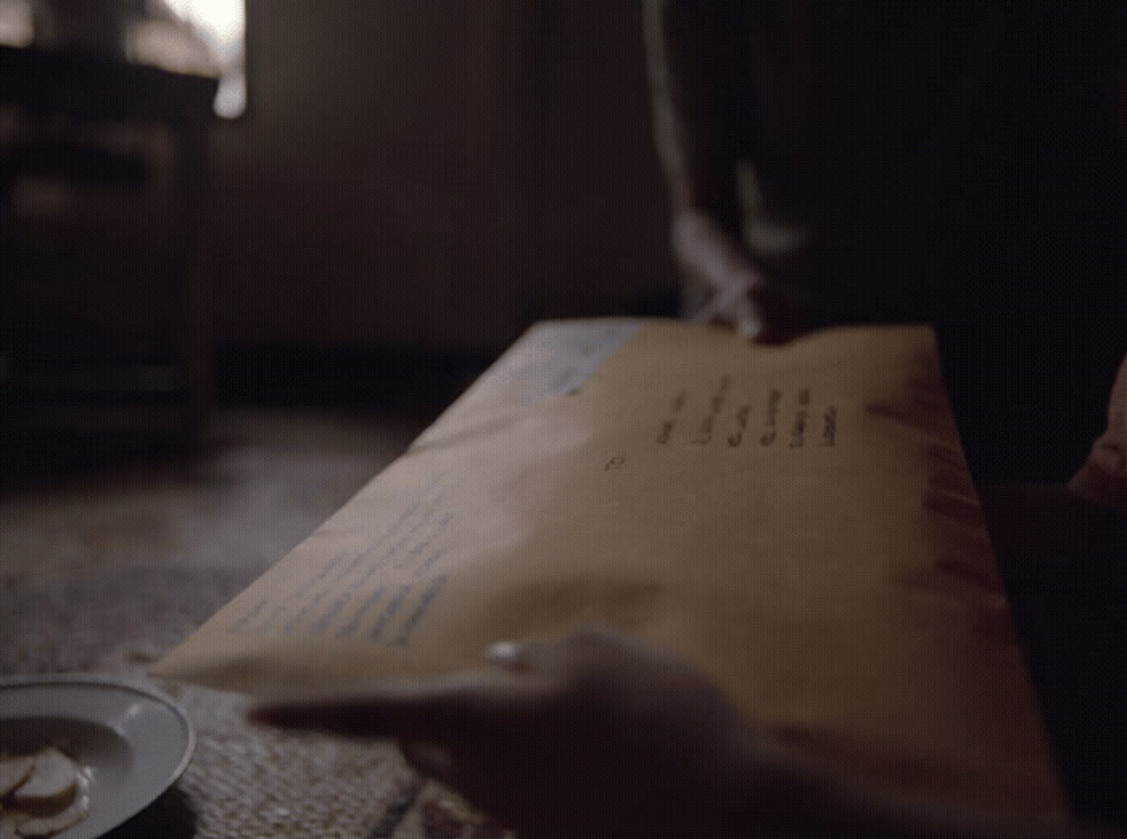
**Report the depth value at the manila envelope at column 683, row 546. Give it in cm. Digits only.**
48.1

